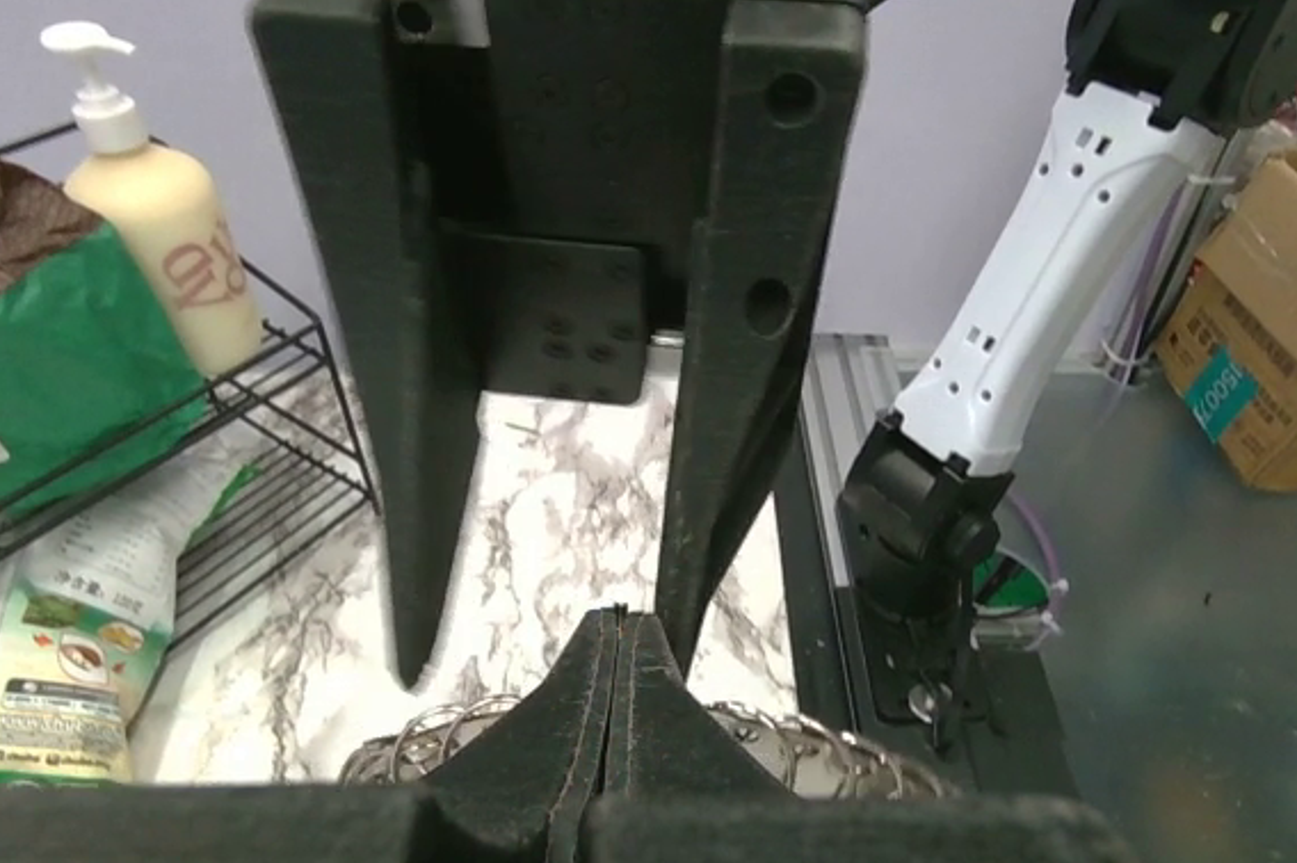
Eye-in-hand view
If I want to set a napkin beside the blue plastic tag located at (1227,389) on the side facing the green packet located at (85,633), which side of the blue plastic tag located at (1227,389) is that in the image, left or right?

left

If a robot used the blue plastic tag located at (1227,389)'s position as its estimate of where the green packet located at (85,633) is, which way would that estimate be off in the image, left or right?

right

Cropping in from just one edge, from which edge, top or bottom, would the green packet located at (85,633) survive longer than the blue plastic tag located at (1227,389)?

top

